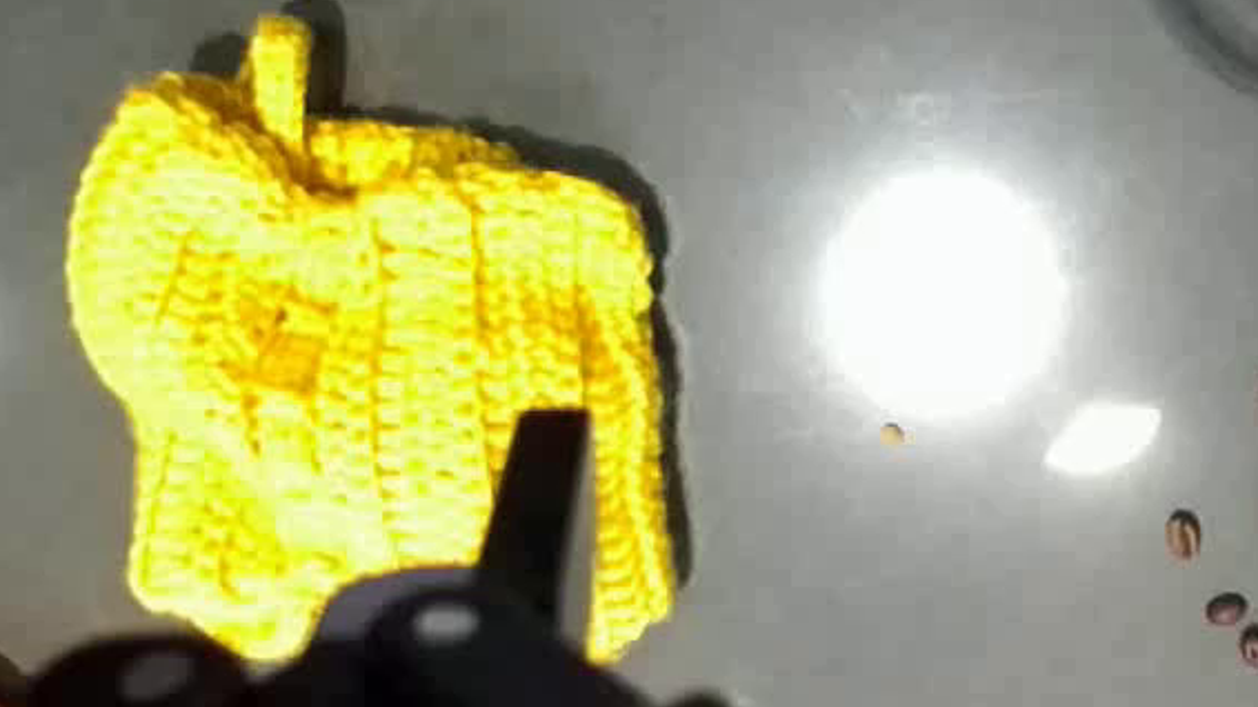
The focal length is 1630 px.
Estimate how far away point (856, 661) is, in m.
0.463
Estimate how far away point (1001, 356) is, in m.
0.432
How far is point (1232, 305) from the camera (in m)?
0.413
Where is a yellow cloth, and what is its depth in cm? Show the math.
Location: (356, 287)
Edge pixels: (92, 359), (649, 323)
Size in pixels = sqrt((649 - 92)^2 + (359 - 323)^2) = 558 px
Physical size ≈ 15.4 cm
Depth = focal length * physical size / size in pixels = 1630 * 15.4 / 558 = 45.0 cm
